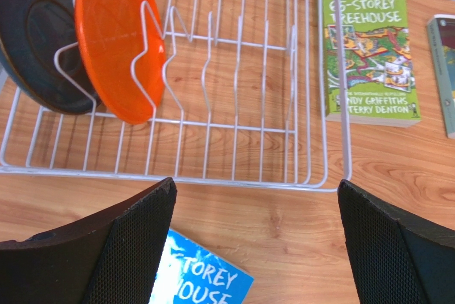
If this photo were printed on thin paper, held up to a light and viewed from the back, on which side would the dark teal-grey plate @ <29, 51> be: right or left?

Right.

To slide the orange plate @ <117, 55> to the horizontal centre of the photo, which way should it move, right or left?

Right.

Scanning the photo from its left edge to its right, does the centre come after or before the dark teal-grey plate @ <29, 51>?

After.

